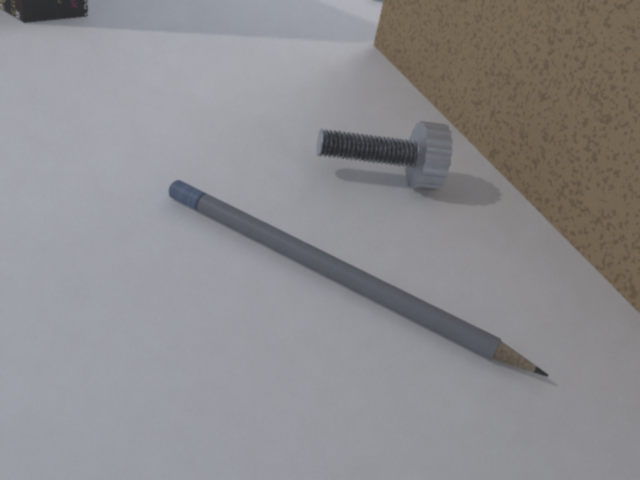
- If you measured straight from the pen @ 352,277 to the bolt @ 413,153 with a ruler, what would you get? Tell me briefly.
- Roughly 8.3cm in a straight line.
- Of the spot at pixel 536,397 and the bolt @ 413,153, which has the smaller depth? Tell me briefly.
- The spot at pixel 536,397 is in front.
- Estimate depth: the pen @ 352,277. Tell me briefly.
- Its depth is about 20.6cm.
- The spot at pixel 375,12 or the spot at pixel 314,210, which one's closer? Tell me briefly.
- It looks like the spot at pixel 314,210 is nearer.
- How much distance separates the camera from the spot at pixel 611,275? Tell me briefly.
- That's 24.2cm.
- The spot at pixel 611,248 to the spot at pixel 317,462, how far? Tell me briefly.
- Around 15.2cm, point to point.
